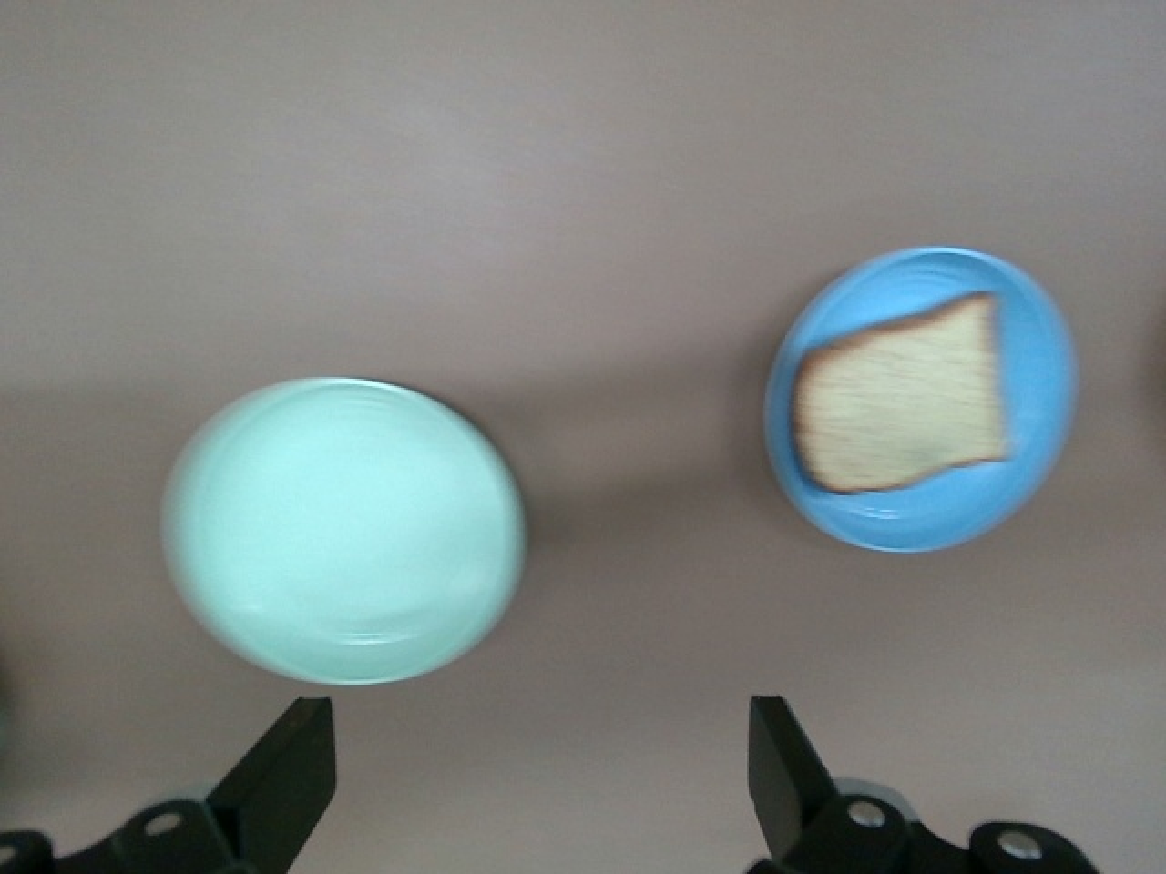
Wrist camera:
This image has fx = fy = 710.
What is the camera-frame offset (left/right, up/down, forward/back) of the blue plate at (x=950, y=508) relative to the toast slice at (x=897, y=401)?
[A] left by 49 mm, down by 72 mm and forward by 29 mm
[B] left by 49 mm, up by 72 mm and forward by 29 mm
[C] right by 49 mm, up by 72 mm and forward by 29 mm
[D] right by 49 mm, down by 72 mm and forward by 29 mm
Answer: D
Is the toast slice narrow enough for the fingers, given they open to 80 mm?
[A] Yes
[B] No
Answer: B
